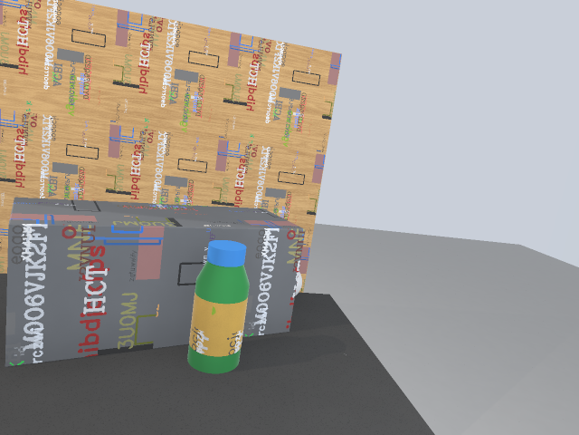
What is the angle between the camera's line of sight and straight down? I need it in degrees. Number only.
79

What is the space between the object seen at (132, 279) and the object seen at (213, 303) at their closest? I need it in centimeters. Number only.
0.7

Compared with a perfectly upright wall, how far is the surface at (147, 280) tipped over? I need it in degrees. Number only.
0

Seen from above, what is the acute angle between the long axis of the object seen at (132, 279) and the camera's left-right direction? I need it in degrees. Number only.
30

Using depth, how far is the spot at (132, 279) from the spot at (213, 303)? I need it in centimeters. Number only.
6.9

